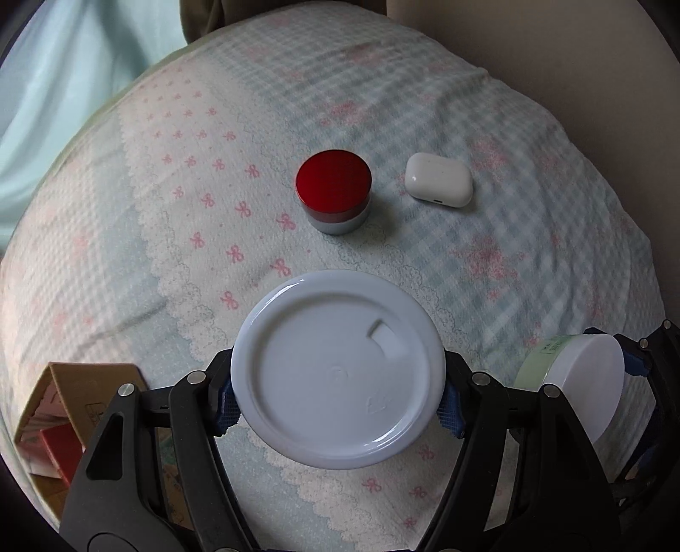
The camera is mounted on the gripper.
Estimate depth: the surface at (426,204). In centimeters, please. Maybe 20.6 cm.
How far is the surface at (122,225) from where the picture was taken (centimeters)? Around 20.8 cm.
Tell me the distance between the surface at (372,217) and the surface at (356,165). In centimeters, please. Best guess: 4.6 cm.
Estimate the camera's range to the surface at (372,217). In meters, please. 0.205 m or so.
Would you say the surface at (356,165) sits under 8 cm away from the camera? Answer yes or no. No
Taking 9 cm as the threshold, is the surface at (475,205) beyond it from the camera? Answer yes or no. Yes
